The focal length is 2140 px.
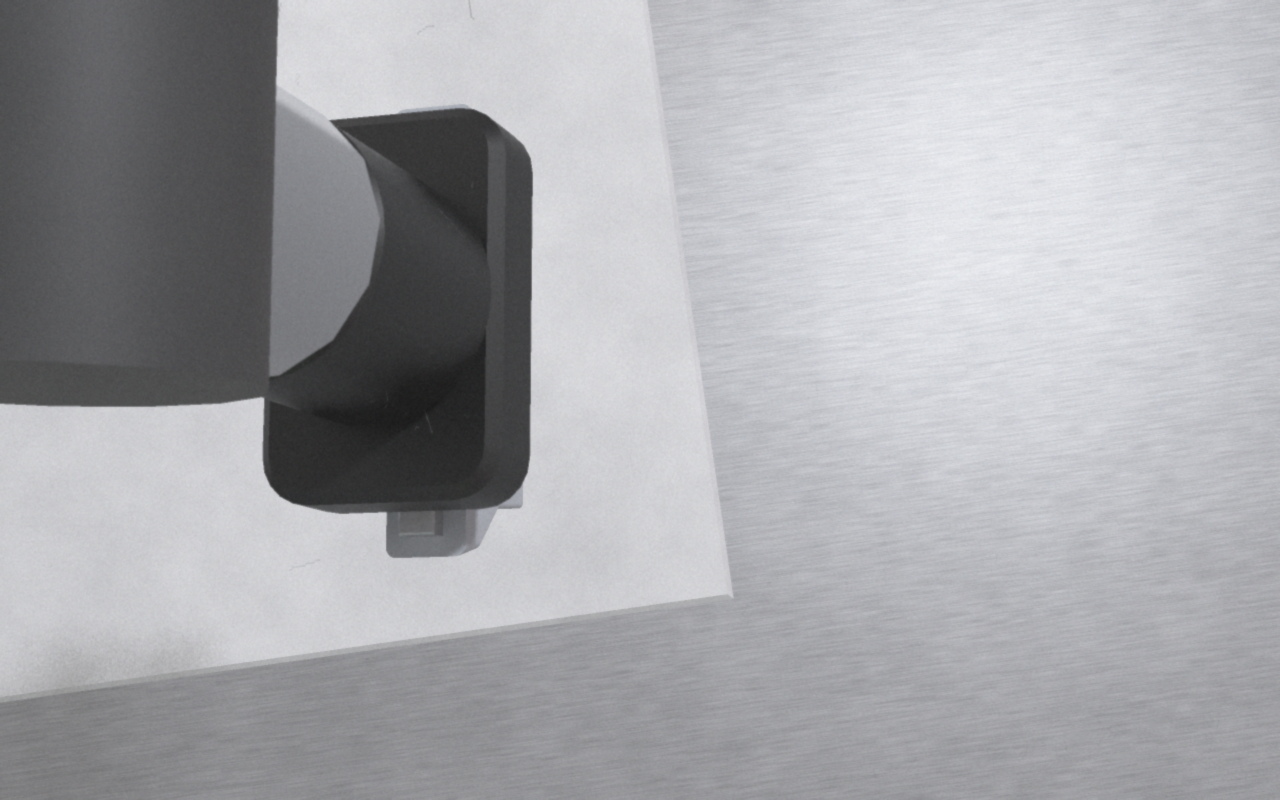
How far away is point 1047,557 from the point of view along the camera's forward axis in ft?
5.490

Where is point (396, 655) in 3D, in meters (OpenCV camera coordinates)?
(-0.190, 0.199, 1.667)

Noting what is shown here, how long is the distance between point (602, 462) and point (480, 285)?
309mm

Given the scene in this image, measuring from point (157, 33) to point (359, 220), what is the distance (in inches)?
3.27

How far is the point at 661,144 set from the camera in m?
0.784

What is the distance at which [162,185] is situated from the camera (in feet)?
1.084

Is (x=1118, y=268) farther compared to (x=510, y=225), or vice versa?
(x=1118, y=268)

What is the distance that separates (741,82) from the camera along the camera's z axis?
1711mm

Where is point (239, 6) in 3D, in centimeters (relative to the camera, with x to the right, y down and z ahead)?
(-6.5, -6.4, 34.5)

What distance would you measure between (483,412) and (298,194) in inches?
4.00

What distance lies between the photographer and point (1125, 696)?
1.663 m

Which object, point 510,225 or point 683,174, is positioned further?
point 683,174

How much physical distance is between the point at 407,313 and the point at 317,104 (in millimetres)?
368

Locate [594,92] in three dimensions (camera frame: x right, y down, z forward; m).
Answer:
(-0.017, -0.113, 0.786)

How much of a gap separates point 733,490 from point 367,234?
50.29 inches

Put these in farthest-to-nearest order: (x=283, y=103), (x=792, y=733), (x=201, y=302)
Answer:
(x=792, y=733) > (x=283, y=103) > (x=201, y=302)

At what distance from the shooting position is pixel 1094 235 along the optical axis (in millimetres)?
1698

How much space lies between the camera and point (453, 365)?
1.531 ft

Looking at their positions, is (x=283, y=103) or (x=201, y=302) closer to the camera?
(x=201, y=302)

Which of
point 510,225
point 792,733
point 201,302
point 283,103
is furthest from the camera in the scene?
point 792,733

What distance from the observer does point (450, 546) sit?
1.652 feet

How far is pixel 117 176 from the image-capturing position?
1.070 ft

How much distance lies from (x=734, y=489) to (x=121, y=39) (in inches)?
53.76
